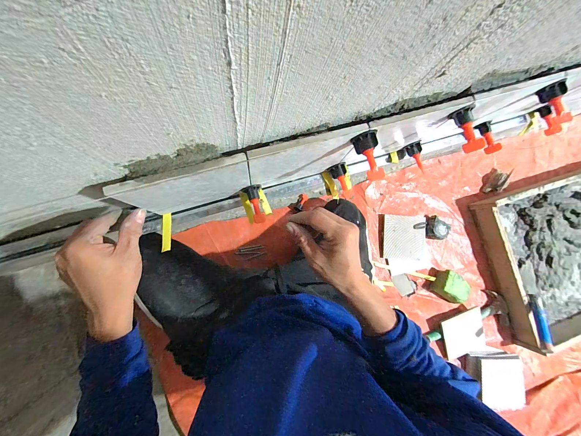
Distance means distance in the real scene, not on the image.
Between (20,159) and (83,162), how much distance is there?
39mm

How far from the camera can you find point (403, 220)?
853 mm

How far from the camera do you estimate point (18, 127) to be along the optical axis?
15.4 cm

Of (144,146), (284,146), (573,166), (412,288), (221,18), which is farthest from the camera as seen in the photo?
(573,166)

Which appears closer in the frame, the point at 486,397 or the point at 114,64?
the point at 114,64

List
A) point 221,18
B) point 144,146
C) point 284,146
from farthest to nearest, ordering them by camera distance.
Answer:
point 284,146 → point 144,146 → point 221,18

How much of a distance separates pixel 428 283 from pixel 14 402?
1.12 metres

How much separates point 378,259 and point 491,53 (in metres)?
0.67

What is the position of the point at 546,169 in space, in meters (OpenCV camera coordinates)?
(1.024, -0.194, 0.985)

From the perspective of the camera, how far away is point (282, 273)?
0.59m

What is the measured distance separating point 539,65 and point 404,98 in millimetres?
208

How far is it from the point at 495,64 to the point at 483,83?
0.157ft

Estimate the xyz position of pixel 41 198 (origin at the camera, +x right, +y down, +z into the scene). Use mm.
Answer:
(-275, -21, 273)

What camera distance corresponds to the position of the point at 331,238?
0.973 feet

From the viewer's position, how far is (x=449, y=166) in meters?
0.91

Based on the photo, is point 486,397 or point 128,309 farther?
point 486,397

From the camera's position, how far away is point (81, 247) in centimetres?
26.2

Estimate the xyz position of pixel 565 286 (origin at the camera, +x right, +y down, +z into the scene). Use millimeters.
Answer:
(1031, 257, 923)

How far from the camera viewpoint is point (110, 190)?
0.827 feet

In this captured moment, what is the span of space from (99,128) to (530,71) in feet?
1.68

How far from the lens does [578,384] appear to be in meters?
0.89

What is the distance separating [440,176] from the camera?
2.951 feet

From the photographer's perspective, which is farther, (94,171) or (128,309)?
(128,309)
